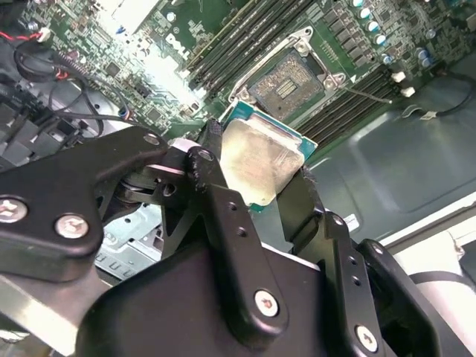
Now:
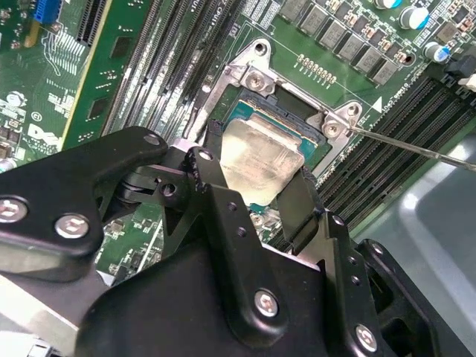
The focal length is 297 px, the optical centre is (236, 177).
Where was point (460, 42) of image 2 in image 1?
[396, 58]
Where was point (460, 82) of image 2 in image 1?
[391, 76]
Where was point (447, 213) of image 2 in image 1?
[372, 143]
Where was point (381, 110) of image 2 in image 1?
[354, 81]
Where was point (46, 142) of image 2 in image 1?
[173, 47]
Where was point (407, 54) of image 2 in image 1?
[372, 56]
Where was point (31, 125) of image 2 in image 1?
[170, 35]
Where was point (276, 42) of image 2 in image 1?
[315, 31]
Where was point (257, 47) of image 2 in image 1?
[306, 31]
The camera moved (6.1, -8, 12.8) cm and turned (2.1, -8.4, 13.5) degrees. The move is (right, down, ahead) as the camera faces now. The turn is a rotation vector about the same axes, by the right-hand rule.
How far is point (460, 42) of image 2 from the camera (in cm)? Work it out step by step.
In image 1: (396, 58)
Lens distortion: small
Without the rotation = (396, 58) rotated by (-2.1, 8.4, -13.5) degrees = (419, 19)
Shift in x = 419 - 460 = -41 px
Pixels from centre = 419 - 236 = 183 px
Depth = (focal length * move right - pixels from centre * move ahead) / shift = (297 * 6.1 - 183 * 12.8) / (-41) = (1811.7 - 2342.4) / (-41) = -530.7 / (-41) = 12.9 cm
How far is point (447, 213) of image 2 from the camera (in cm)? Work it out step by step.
In image 1: (372, 143)
Lens distortion: small
Without the rotation = (372, 143) rotated by (-2.1, 8.4, -13.5) degrees = (416, 113)
Shift in y = 113 - 213 = -100 px
Pixels from centre = 113 - 177 = -64 px
Depth = (focal length * move down - pixels from centre * move ahead) / shift = (297 * (-8) - (-64) * 12.8) / (-100) = (-2376 - (-819.2)) / (-100) = -1556.8 / (-100) = 15.6 cm
